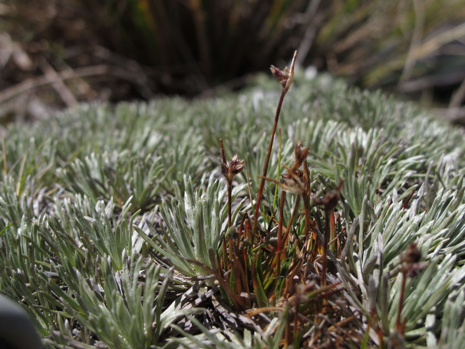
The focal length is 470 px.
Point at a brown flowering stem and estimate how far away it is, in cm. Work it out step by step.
Position in the image: (275, 126)
Edges: (252, 246), (295, 52)
Size in pixels = √((295 − 252)² + (246 − 52)²) = 199 px
True size ≈ 4.8 cm
Depth = focal length × true size ÷ size in pixels = 470 × 4.8 ÷ 199 = 11.3 cm
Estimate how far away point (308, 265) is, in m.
0.119
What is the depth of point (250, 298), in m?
0.115
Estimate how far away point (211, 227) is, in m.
0.128
